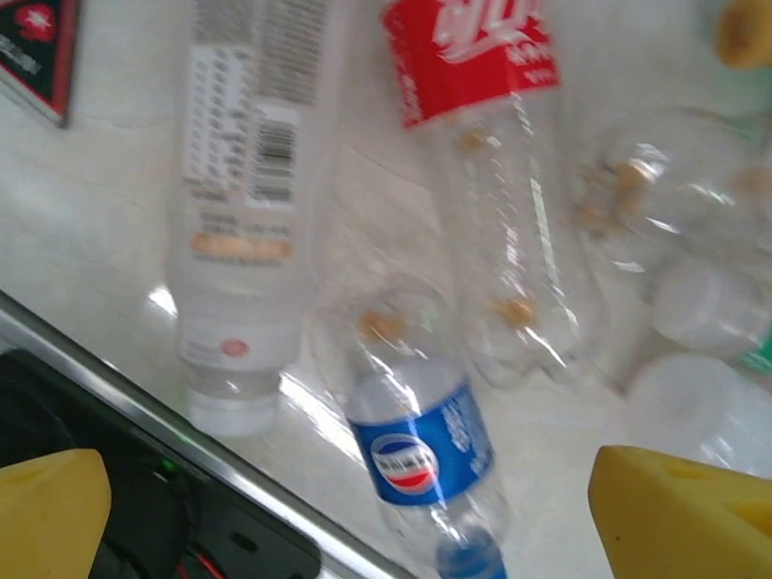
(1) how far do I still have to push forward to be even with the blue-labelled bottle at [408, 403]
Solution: 96 mm
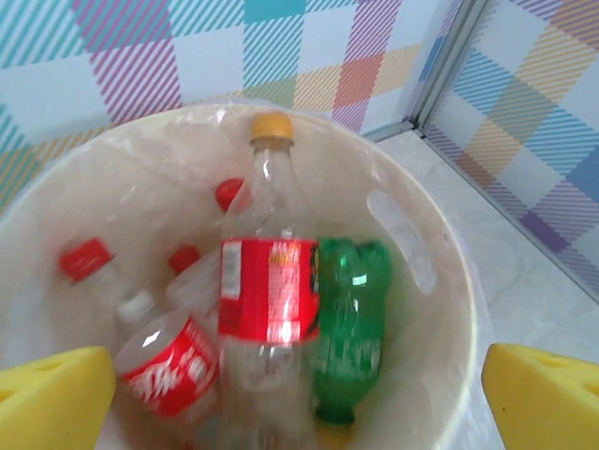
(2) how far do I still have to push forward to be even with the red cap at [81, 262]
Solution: 133 mm
